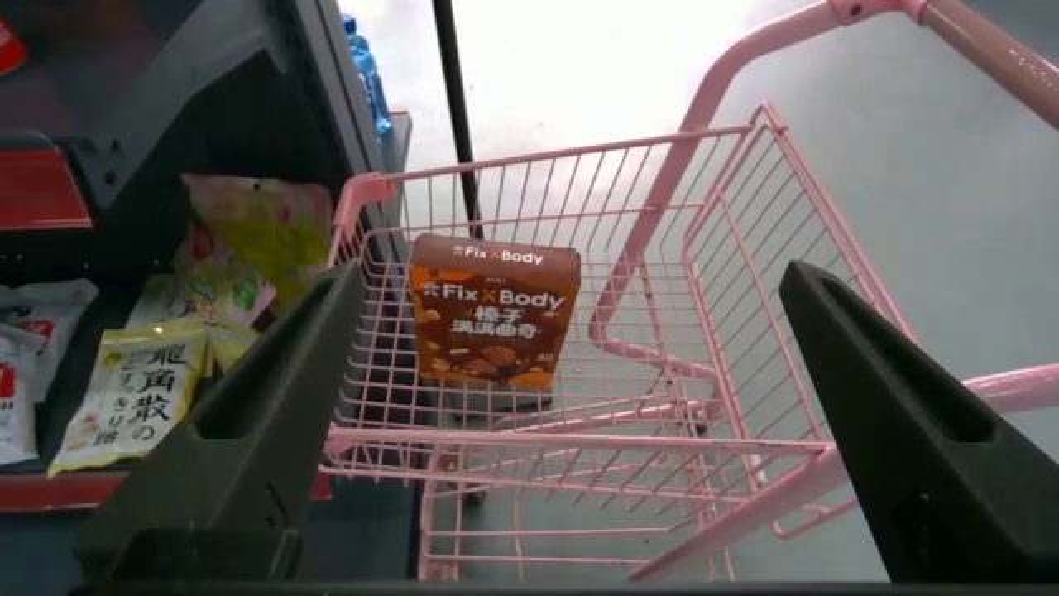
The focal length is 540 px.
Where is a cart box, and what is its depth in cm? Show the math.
Location: (495, 310)
Opposite edges: (414, 306), (569, 320)
Size in the image = sqrt((569 - 414)^2 + (320 - 306)^2) = 156 px
Actual size: about 13.3 cm
Depth = focal length * actual size / size in the image = 540 * 13.3 / 156 = 46.0 cm
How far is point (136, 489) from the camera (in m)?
0.07
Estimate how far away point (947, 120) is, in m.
1.94
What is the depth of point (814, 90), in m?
2.08
